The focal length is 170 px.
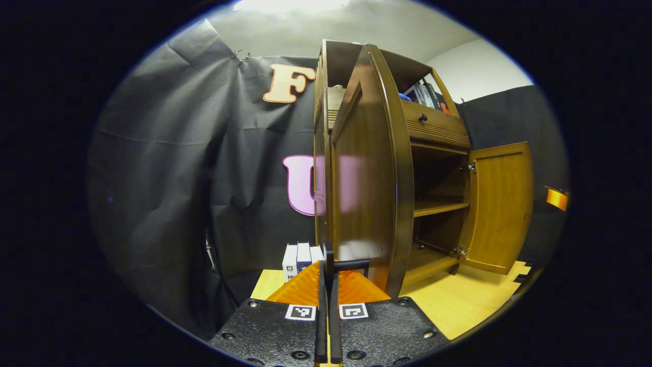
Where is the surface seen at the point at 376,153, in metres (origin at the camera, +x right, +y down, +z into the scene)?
(0.041, -0.030, 0.125)

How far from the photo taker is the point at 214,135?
0.418 m

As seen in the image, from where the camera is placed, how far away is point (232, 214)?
1.650ft

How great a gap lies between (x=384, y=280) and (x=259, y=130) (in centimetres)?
67.6

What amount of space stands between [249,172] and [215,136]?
204 mm

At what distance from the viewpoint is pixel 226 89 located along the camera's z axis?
18.28 inches

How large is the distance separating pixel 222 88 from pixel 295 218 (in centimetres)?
69.4

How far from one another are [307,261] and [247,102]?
720 mm

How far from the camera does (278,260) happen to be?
0.622 meters

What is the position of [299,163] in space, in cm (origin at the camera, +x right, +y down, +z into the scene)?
(-10.4, -10.7, 65.2)

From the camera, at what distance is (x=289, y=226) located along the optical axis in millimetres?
647

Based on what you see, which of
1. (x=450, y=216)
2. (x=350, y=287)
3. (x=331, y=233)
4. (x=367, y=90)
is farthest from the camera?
(x=450, y=216)

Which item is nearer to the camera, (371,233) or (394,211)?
(394,211)

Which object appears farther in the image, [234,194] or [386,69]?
[234,194]

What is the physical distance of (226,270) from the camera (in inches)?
17.69

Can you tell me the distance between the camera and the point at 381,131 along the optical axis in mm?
111

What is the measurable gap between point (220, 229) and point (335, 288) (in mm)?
522

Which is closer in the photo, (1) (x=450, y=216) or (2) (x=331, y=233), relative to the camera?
(2) (x=331, y=233)

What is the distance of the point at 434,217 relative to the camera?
1.998ft

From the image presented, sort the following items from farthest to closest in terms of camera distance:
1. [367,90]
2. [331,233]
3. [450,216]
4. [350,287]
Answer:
[450,216] → [331,233] → [367,90] → [350,287]

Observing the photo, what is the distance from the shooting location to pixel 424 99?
0.498 metres

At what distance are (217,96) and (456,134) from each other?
85.1 cm

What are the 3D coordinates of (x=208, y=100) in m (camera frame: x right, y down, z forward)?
(-0.413, -0.347, 0.386)
